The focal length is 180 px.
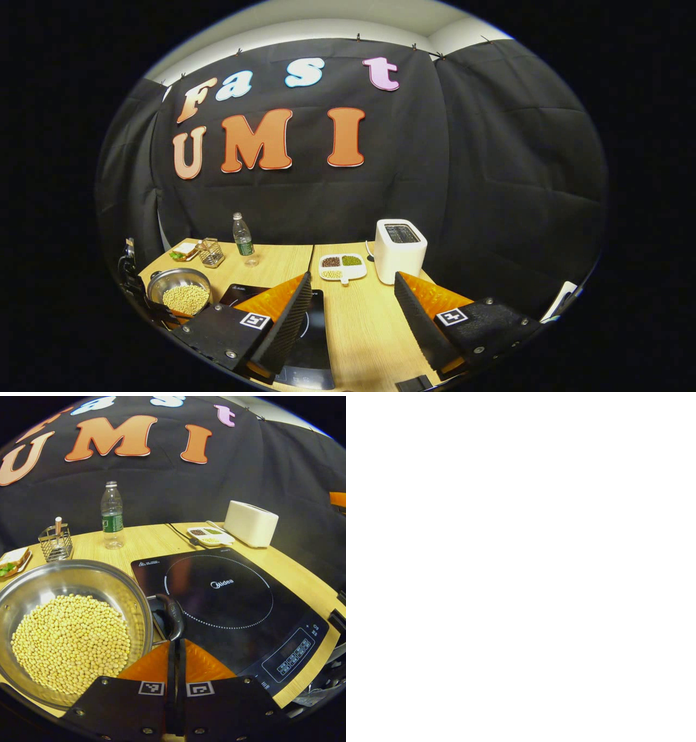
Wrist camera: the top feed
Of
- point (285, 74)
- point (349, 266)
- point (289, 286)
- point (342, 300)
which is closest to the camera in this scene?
point (289, 286)

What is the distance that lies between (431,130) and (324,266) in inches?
34.62

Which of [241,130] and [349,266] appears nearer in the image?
[349,266]

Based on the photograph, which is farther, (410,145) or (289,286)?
(410,145)

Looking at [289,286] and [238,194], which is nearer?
[289,286]

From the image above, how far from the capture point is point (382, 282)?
0.46m

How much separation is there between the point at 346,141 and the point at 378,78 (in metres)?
0.46

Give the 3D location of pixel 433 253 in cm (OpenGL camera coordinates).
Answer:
(49.8, -36.9, -91.9)

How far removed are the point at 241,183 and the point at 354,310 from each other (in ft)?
2.48

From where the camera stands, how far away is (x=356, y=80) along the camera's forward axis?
688mm

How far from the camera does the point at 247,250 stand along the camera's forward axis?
0.53m

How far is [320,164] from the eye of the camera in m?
0.76

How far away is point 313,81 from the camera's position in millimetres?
664

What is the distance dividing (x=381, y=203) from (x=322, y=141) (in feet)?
1.42

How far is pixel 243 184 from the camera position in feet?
2.36

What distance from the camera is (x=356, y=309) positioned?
36.1 centimetres

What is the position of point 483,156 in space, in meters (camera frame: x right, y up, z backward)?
(0.625, 0.227, -0.613)

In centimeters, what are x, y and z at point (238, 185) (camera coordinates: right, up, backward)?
(-52.9, 7.7, -71.6)

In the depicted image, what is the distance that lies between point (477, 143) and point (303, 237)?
100.5cm

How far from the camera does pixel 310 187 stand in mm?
771

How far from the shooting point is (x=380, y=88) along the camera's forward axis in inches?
28.15

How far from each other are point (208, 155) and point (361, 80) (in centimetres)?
88.1

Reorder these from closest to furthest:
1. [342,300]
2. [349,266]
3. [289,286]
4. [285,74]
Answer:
[289,286] < [342,300] < [349,266] < [285,74]
